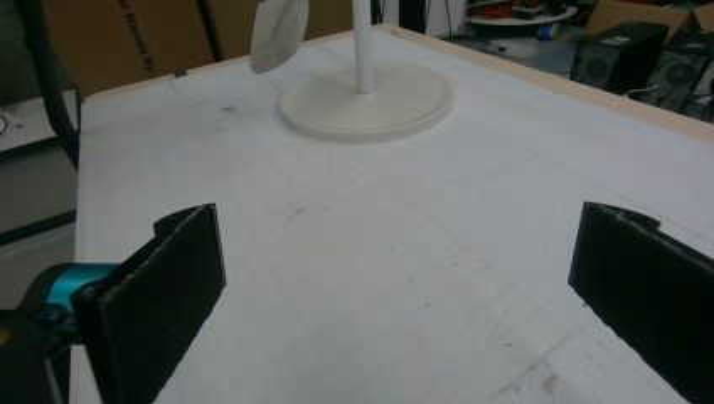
<question>what depth is the surface at column 364, row 120 at
Tell me briefly.</question>
<answer>Approximately 38.3 centimetres.</answer>
<question>Checking: how far is the surface at column 500, row 17 from my camera right now? Answer in a sentence.</question>
<answer>I'd estimate 289.1 centimetres.</answer>
<question>How far back from the lens is the blade at column 280, row 32? Tell me briefly.</question>
<answer>About 34.5 centimetres from the camera.</answer>
<question>What is the true 3D distance from the surface at column 492, row 283 to the blade at column 280, row 32? Tell me briefly.</question>
<answer>Just about 28.8 centimetres.</answer>
<question>How far is the surface at column 379, row 111 beyond the surface at column 201, row 241 as seen from the camera? Tell me briefly.</question>
<answer>Approximately 31.7 centimetres.</answer>
<question>What's the distance from my viewpoint to the surface at column 492, row 283? Tell me briefly.</question>
<answer>22.3 centimetres, roughly.</answer>
